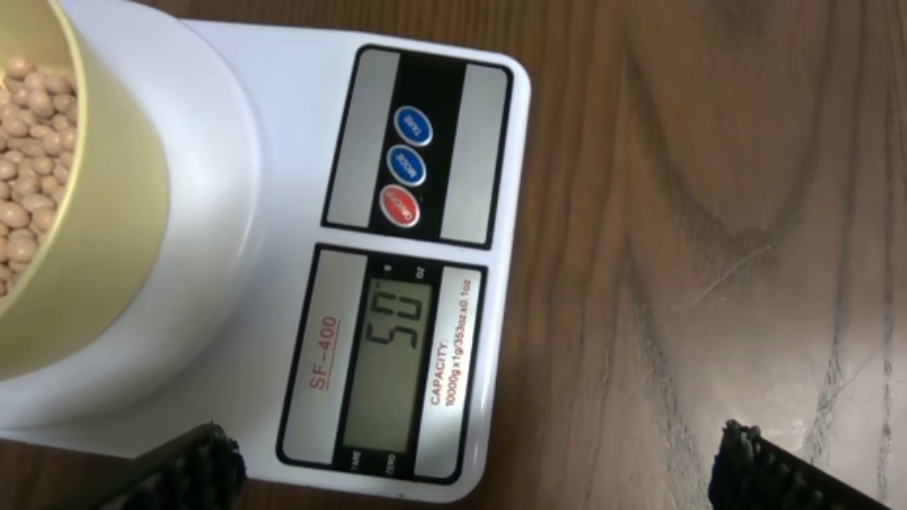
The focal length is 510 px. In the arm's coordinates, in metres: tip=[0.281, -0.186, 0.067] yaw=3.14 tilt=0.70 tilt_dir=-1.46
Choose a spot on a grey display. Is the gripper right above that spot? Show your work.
Grey display: at (399, 304)
Going straight down, the gripper lands at: (498, 438)
Error right in the image ~ -0.030 m
Error up in the image ~ 0.041 m
Image right, in the arm's axes = (cos(yaw), sin(yaw)) = (cos(3.14), sin(3.14)) = (-1.000, 0.002)
Image up, in the arm's axes = (-sin(yaw), cos(yaw)) = (-0.002, -1.000)
Move = error right * image right + error up * image up = -0.030 * (-1.000, 0.002) + 0.041 * (-0.002, -1.000) = (0.030, -0.041) m
Goal = tip + move = (0.281, -0.186) + (0.030, -0.041) = (0.311, -0.227) m
Length of the move = sqrt(0.030**2 + (-0.041)**2) = 0.051 m
Lined up (within 0.02 m)? 0.051 >= 0.02, so no
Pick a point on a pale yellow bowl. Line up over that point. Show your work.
Pale yellow bowl: at (82, 280)
Going straight down, the gripper lands at: (498, 438)
Error right in the image ~ -0.091 m
Error up in the image ~ 0.036 m
Image right, in the arm's axes = (cos(yaw), sin(yaw)) = (cos(3.14), sin(3.14)) = (-1.000, 0.002)
Image up, in the arm's axes = (-sin(yaw), cos(yaw)) = (-0.002, -1.000)
Move = error right * image right + error up * image up = -0.091 * (-1.000, 0.002) + 0.036 * (-0.002, -1.000) = (0.091, -0.036) m
Goal = tip + move = (0.281, -0.186) + (0.091, -0.036) = (0.372, -0.222) m
Length of the move = sqrt(0.091**2 + (-0.036)**2) = 0.098 m
Lined up to begin with (within 0.02 m)? 0.098 >= 0.02, so no
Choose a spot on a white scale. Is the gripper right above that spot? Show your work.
White scale: at (305, 334)
Going straight down, the gripper lands at: (498, 438)
Error right in the image ~ -0.058 m
Error up in the image ~ 0.031 m
Image right, in the arm's axes = (cos(yaw), sin(yaw)) = (cos(3.14), sin(3.14)) = (-1.000, 0.002)
Image up, in the arm's axes = (-sin(yaw), cos(yaw)) = (-0.002, -1.000)
Move = error right * image right + error up * image up = -0.058 * (-1.000, 0.002) + 0.031 * (-0.002, -1.000) = (0.058, -0.031) m
Goal = tip + move = (0.281, -0.186) + (0.058, -0.031) = (0.339, -0.217) m
Length of the move = sqrt(0.058**2 + (-0.031)**2) = 0.066 m
Lined up (within 0.02 m)? 0.066 >= 0.02, so no
